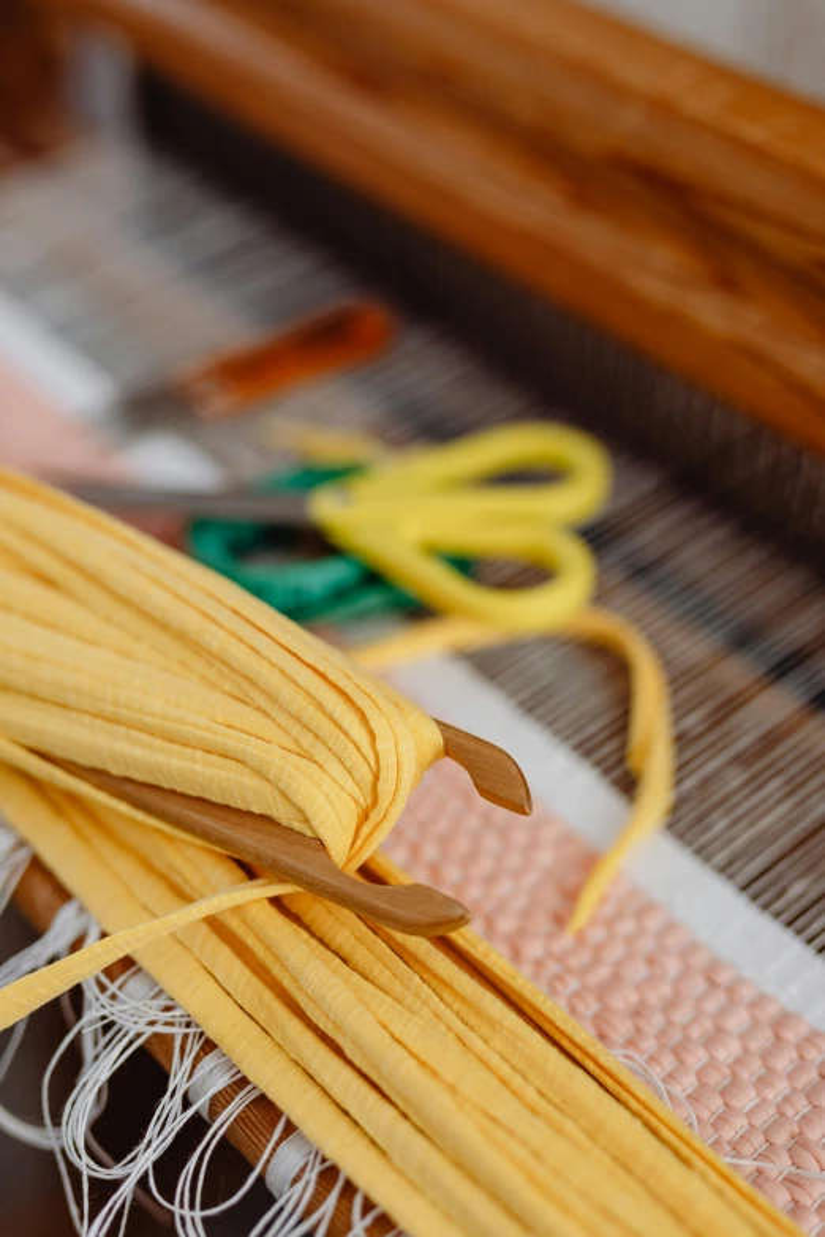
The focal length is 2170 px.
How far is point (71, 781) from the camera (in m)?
0.509
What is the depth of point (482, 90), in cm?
64.3
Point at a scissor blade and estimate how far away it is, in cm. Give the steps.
Location: (195, 501)
Opposite edges: (65, 492), (308, 514)
Apparent span = √((308 − 65)² + (514 − 492)²) = 244 px
Physical span ≈ 6.7 cm
Depth = focal length × physical span ÷ apparent span = 2170 × 6.7 ÷ 244 = 59.6 cm
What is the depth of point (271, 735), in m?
0.488
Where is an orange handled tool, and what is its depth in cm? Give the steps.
Location: (288, 359)
Opposite edges: (187, 400), (391, 316)
Apparent span = √((391 − 187)² + (400 − 316)²) = 221 px
Physical span ≈ 7.1 cm
Depth = focal length × physical span ÷ apparent span = 2170 × 7.1 ÷ 221 = 69.7 cm
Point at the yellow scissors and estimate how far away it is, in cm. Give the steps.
Location: (446, 517)
Opposite edges: (76, 493), (583, 522)
Apparent span = √((583 − 76)² + (522 − 493)²) = 508 px
Physical span ≈ 14.0 cm
Depth = focal length × physical span ÷ apparent span = 2170 × 14.0 ÷ 508 = 59.8 cm
